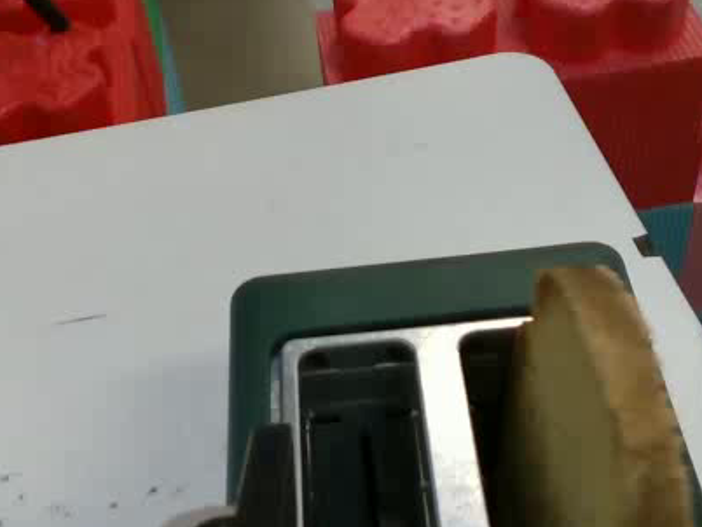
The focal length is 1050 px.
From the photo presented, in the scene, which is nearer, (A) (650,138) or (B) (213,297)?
(B) (213,297)

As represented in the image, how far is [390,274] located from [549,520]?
9.4 centimetres

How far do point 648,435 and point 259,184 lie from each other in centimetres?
44.4

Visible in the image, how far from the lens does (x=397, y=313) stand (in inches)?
12.88

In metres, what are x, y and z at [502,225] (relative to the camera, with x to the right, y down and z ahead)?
(0.086, -0.021, 0.602)

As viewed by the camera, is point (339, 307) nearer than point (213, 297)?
Yes

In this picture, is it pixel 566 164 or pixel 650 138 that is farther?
pixel 650 138

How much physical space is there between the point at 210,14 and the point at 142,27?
3.965 feet

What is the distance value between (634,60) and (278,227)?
1.211ft

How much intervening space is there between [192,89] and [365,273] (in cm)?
174.5

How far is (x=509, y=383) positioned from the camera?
32.9 cm

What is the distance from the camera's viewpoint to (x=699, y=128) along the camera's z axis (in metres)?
0.883

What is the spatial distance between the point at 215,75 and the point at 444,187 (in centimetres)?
149.5

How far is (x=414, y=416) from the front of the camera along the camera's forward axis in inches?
12.46

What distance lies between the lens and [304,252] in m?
0.600

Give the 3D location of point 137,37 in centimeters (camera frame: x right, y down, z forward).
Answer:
(-20.3, -21.5, 100.0)

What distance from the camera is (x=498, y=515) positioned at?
346 millimetres

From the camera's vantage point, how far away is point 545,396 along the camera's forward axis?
286 millimetres

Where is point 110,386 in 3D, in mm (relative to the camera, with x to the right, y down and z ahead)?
(-124, 64, 542)

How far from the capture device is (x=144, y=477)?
1.640ft

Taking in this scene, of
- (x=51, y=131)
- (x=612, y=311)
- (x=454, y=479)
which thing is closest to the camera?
(x=612, y=311)

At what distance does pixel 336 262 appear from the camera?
59.3 centimetres

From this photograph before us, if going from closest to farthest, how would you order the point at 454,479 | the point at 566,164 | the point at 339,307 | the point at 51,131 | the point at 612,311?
1. the point at 612,311
2. the point at 454,479
3. the point at 339,307
4. the point at 566,164
5. the point at 51,131
